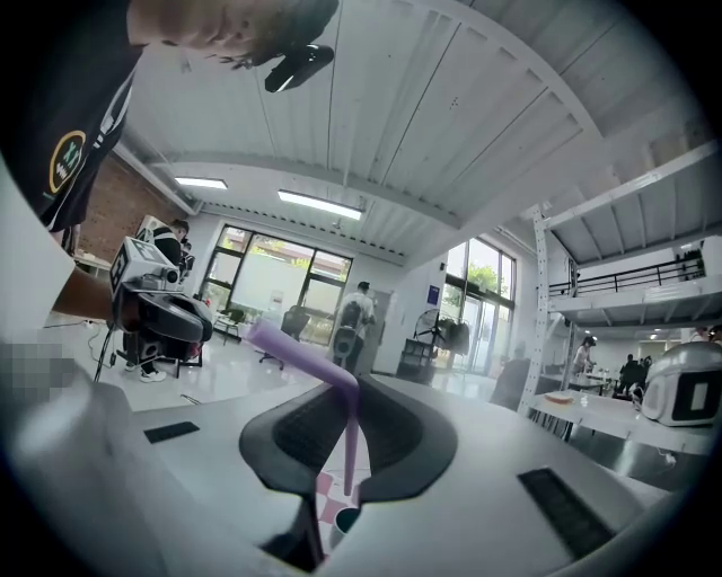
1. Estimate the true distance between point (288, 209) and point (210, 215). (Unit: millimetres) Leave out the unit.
2503
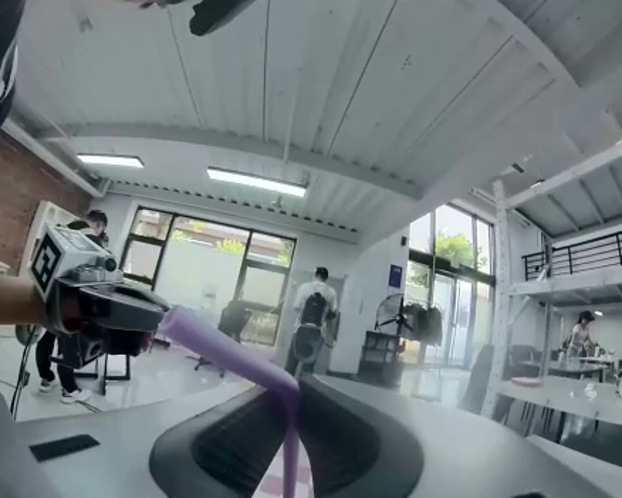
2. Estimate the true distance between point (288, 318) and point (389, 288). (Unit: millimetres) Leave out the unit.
2056
